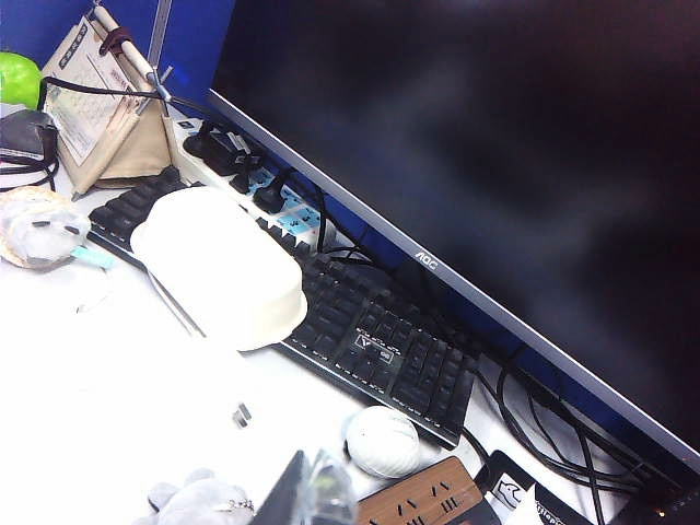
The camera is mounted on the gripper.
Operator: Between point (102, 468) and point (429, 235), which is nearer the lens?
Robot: point (102, 468)
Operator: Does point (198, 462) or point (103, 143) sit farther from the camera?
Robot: point (103, 143)
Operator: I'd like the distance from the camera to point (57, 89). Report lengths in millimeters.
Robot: 593
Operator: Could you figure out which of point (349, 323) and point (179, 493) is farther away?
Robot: point (349, 323)
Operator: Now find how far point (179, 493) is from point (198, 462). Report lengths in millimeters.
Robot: 52
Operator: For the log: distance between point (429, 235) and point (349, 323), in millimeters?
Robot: 125
